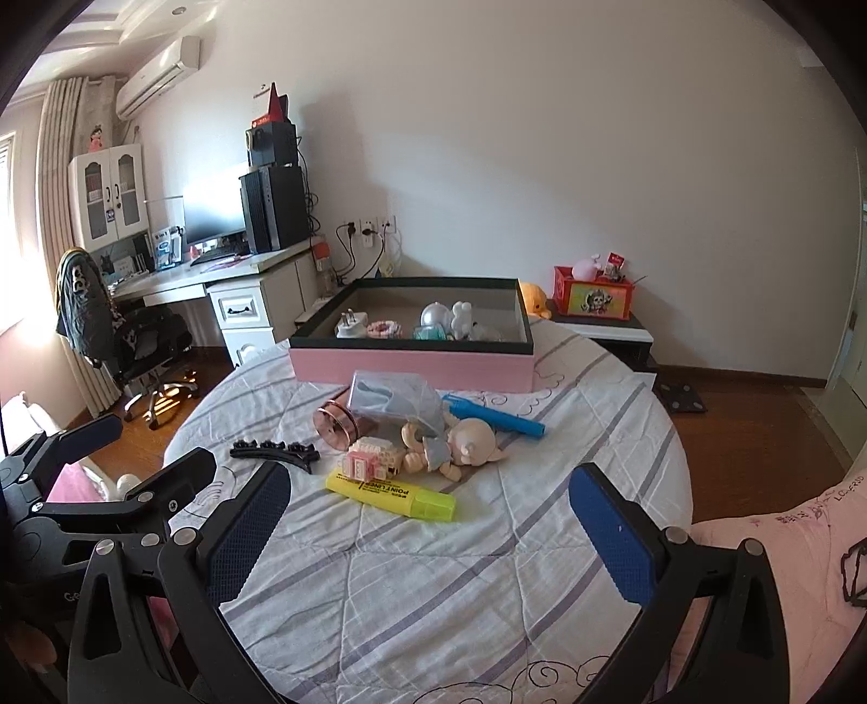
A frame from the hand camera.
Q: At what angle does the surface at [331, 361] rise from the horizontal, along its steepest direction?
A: 88 degrees.
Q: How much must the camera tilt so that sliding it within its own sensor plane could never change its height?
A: 62 degrees.
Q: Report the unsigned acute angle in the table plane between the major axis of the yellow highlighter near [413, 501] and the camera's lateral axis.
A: 19 degrees.
